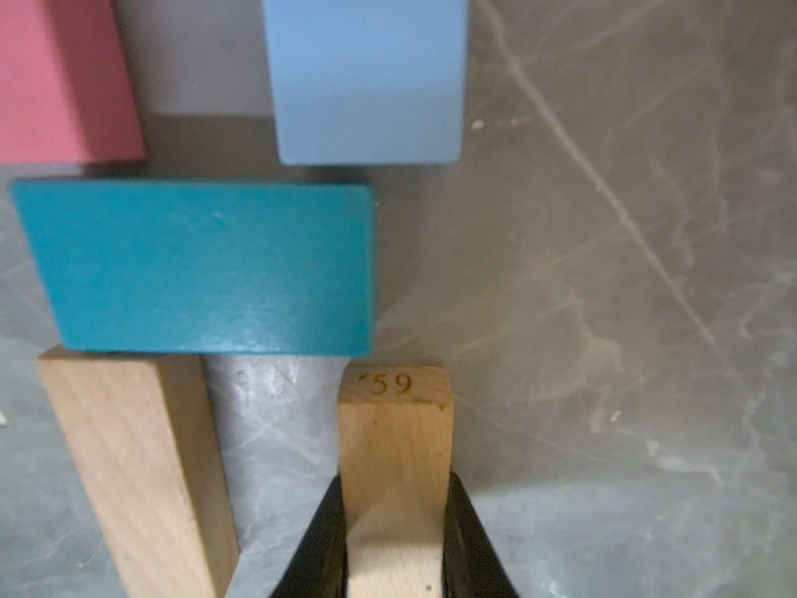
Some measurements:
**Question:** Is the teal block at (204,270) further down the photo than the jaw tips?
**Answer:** no

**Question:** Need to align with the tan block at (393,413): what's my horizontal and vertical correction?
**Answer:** right 1 mm and up 37 mm

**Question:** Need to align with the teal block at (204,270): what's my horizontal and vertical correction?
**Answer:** left 32 mm and up 66 mm

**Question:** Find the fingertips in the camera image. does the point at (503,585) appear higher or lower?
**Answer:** lower

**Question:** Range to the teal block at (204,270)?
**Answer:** 58 mm

